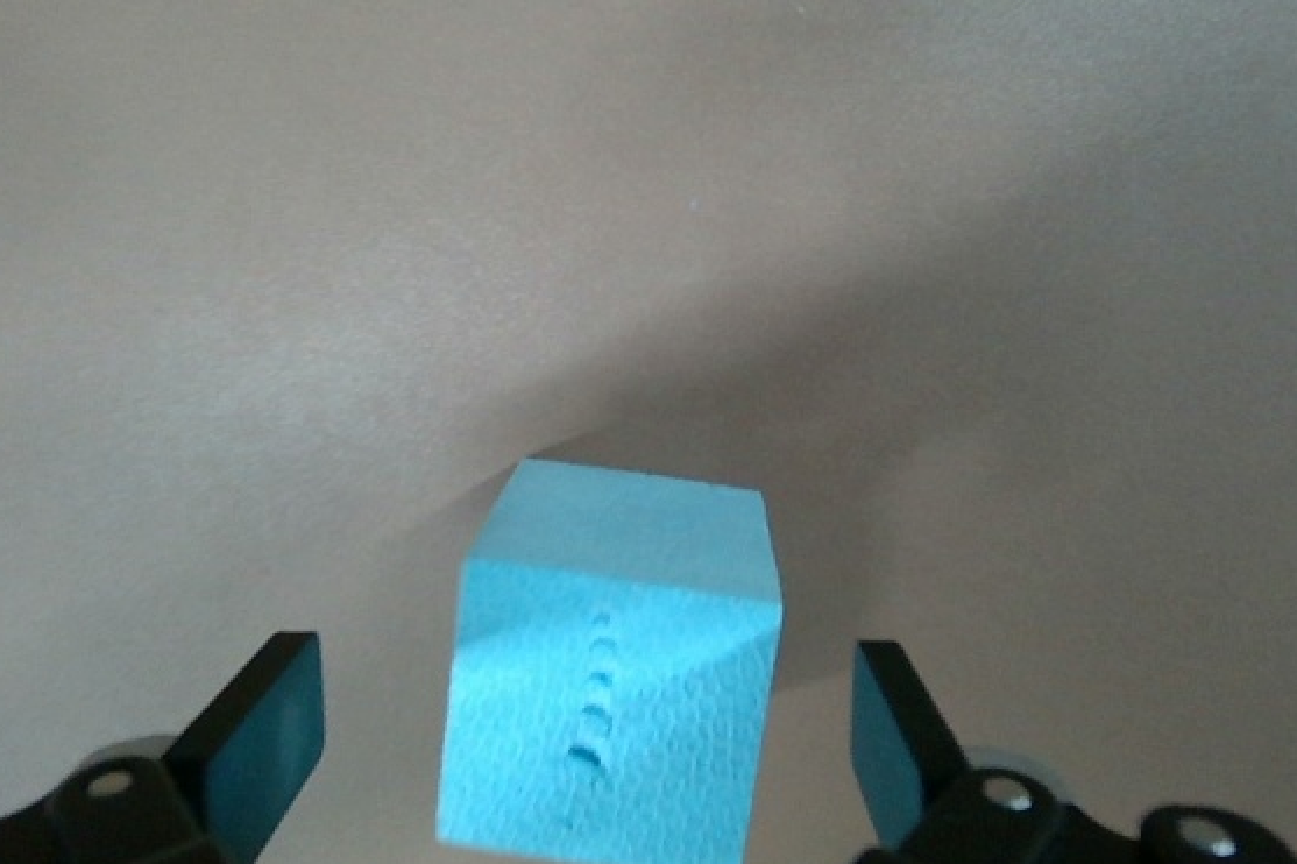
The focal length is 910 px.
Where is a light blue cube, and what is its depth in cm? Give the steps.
Location: (620, 615)
Edges: (456, 644), (766, 694)
Size in pixels = sqrt((766 - 456)^2 + (694 - 644)^2) = 314 px
True size: about 5.8 cm
Depth = focal length * true size / size in pixels = 910 * 5.8 / 314 = 16.8 cm
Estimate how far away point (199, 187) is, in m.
0.217
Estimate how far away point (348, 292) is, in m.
0.219
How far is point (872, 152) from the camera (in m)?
0.207
